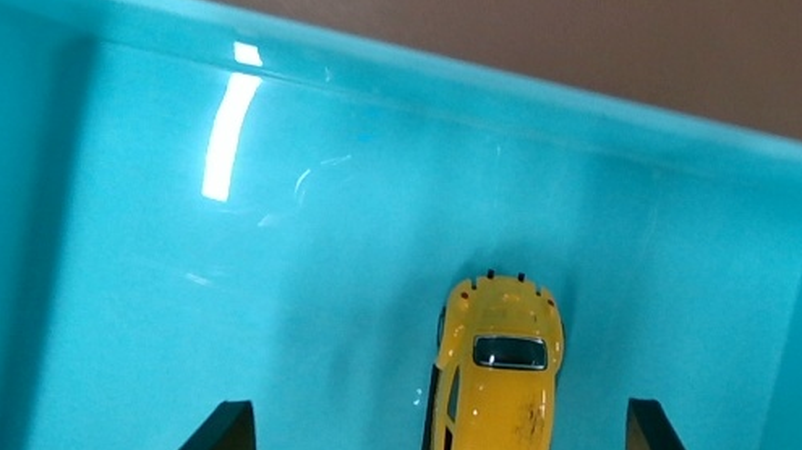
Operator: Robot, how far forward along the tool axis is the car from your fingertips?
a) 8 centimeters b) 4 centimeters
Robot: b
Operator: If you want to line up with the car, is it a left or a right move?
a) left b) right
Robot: b
